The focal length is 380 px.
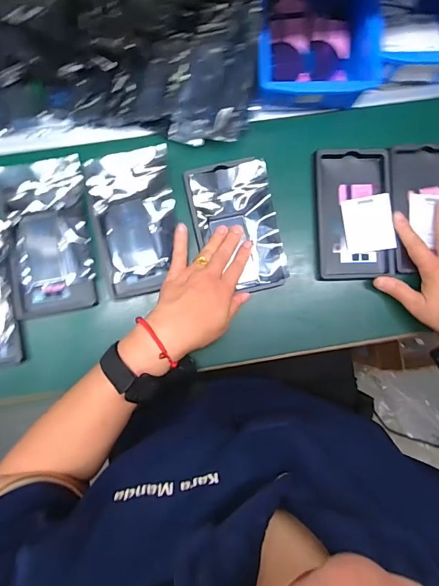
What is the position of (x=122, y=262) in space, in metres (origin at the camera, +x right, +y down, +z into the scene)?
(-0.117, -0.037, 0.460)

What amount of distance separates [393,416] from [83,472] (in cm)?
100.1

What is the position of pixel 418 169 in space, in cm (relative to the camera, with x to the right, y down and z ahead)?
(25.7, -16.0, 49.4)

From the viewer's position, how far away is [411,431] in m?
1.12

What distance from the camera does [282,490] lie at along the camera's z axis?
0.26 metres

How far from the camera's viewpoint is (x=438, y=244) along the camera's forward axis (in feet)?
1.53

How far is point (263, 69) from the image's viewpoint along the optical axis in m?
0.42

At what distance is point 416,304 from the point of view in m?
0.44

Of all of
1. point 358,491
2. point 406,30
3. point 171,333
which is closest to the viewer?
point 358,491

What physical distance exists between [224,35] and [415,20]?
0.26 metres

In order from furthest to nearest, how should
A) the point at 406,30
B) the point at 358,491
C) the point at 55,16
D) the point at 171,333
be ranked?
the point at 406,30 → the point at 55,16 → the point at 171,333 → the point at 358,491

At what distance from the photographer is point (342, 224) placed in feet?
1.57

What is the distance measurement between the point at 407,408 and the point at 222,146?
3.284ft

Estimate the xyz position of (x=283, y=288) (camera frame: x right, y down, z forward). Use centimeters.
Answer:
(7.9, -0.6, 47.2)

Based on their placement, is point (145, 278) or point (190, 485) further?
point (145, 278)

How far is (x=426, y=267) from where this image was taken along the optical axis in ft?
1.47

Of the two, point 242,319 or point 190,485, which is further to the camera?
point 242,319

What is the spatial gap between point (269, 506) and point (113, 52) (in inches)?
19.03

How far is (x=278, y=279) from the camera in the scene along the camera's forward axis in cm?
46.2

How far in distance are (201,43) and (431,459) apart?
1.13 m

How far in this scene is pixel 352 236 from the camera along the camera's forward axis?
1.564 ft

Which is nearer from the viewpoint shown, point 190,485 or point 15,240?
point 190,485

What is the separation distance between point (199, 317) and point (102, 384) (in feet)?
0.39
